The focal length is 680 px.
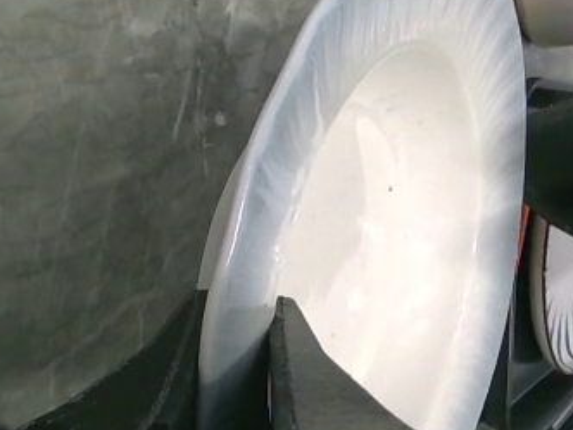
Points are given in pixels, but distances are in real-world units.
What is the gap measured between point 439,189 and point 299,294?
0.219ft

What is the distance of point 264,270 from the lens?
0.375 feet

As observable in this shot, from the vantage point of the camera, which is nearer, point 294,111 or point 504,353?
point 294,111

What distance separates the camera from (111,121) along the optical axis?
0.663 feet

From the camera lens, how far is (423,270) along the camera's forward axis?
22.7 cm

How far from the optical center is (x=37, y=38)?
18.2 centimetres

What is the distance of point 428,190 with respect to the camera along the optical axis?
0.22 m

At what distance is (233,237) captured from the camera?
0.11 metres

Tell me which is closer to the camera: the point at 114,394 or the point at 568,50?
the point at 114,394

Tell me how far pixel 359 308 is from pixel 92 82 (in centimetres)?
10.5

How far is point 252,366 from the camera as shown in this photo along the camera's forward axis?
0.12 metres

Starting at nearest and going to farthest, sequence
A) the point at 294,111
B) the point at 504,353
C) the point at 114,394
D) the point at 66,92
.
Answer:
the point at 114,394, the point at 294,111, the point at 66,92, the point at 504,353

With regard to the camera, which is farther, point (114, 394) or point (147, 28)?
point (147, 28)

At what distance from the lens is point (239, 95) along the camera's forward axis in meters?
0.24

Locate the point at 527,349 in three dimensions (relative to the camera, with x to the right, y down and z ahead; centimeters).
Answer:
(17.3, 9.7, 48.7)

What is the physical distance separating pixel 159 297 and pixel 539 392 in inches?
15.41

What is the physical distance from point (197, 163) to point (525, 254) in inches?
11.98

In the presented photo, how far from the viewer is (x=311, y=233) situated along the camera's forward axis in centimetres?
18.2

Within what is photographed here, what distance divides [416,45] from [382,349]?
0.10 meters

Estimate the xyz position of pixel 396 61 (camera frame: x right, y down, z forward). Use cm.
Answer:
(2.7, -3.8, 16.8)

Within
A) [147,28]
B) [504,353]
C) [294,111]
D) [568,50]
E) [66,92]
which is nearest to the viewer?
[294,111]

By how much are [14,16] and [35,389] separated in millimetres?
102

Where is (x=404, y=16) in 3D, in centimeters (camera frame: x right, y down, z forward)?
(2.6, -4.3, 14.9)
